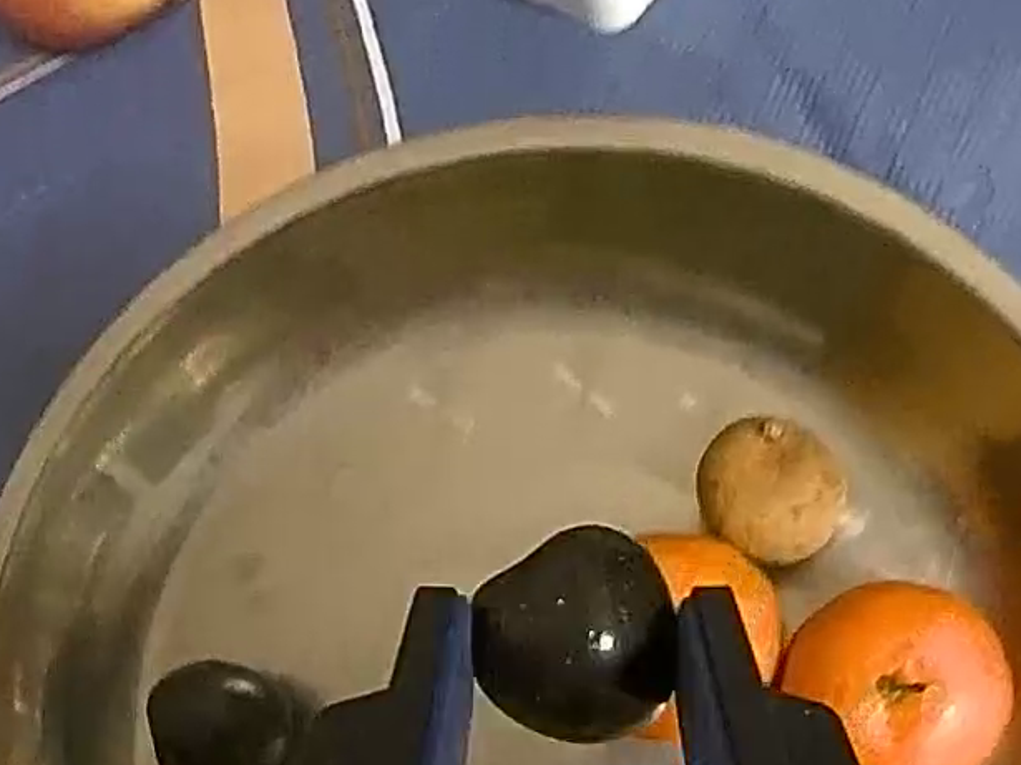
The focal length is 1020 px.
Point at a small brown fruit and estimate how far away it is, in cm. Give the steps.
Pixel: (774, 493)
Endpoints: (706, 448), (838, 529)
Size in pixels = √((838 − 706)² + (529 − 448)²) = 155 px
Physical size ≈ 2.7 cm
Distance = focal length × physical size ÷ size in pixels = 1020 × 2.7 ÷ 155 = 17.8 cm
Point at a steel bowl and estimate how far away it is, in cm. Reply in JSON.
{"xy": [468, 344], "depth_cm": 21.1}
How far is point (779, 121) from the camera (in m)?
0.218
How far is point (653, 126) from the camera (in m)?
0.188
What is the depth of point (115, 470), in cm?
19.9
